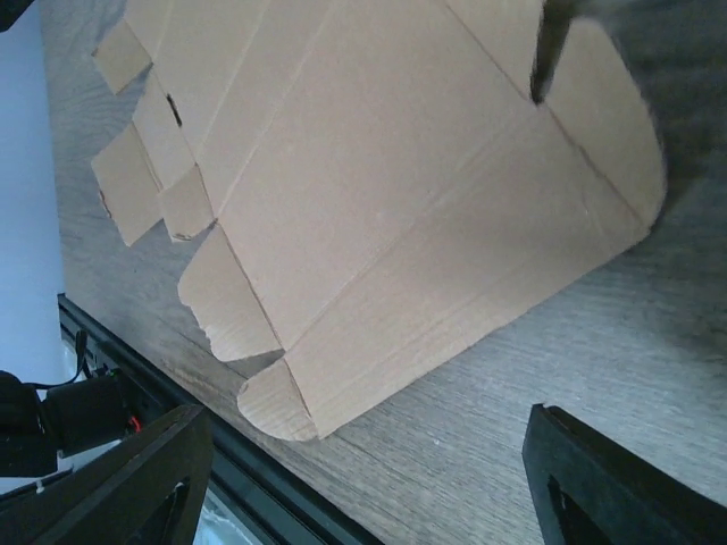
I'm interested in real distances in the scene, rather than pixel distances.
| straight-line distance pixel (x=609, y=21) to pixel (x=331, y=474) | 22.2 cm. |
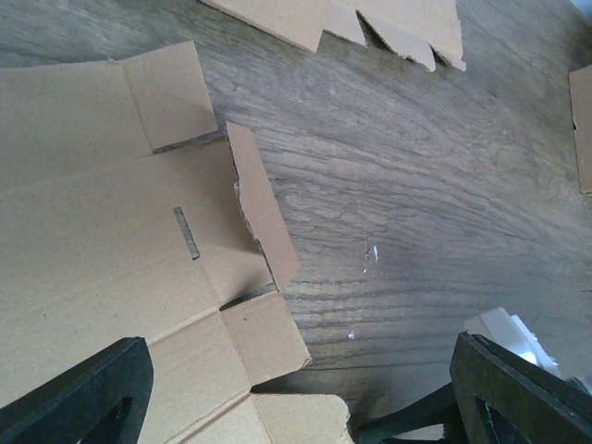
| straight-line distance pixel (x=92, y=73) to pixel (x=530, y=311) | 44.8 cm. |
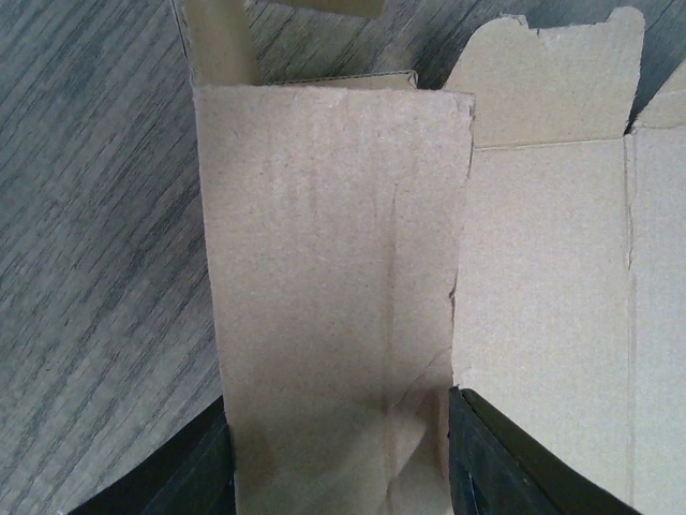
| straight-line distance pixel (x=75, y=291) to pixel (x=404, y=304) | 13.5 cm. |
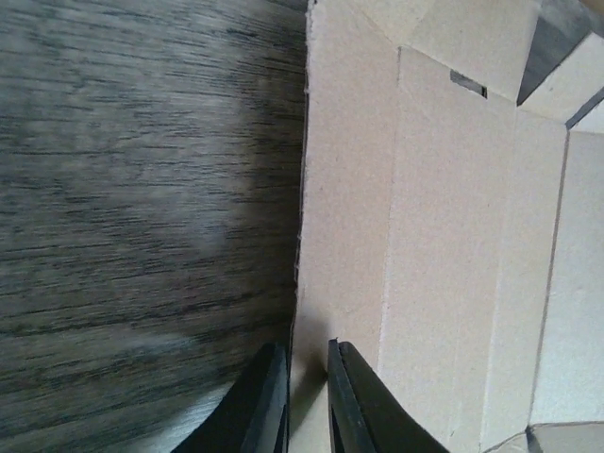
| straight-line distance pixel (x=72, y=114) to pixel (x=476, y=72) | 15.4 cm. |
